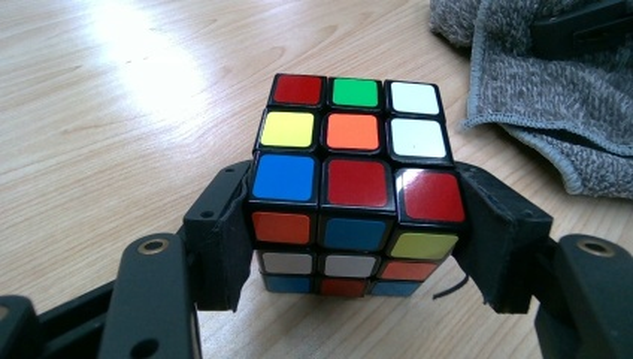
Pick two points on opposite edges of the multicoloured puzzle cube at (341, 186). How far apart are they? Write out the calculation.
Physical span ≈ 5.2 cm
Endpoints: (251, 181), (460, 194)
Span in pixels = sqrt((460 - 251)^2 + (194 - 181)^2) = 209 px
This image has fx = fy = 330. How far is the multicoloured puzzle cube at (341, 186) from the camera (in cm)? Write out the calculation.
Depth = focal length * physical span / span in pixels = 330 * 5.2 / 209 = 8.2 cm
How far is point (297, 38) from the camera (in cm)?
23.4
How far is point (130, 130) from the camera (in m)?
0.172
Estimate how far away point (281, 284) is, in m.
0.117
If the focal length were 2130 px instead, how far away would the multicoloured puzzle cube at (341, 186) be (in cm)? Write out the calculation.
Depth = focal length * physical span / span in pixels = 2130 * 5.2 / 209 = 53.0 cm
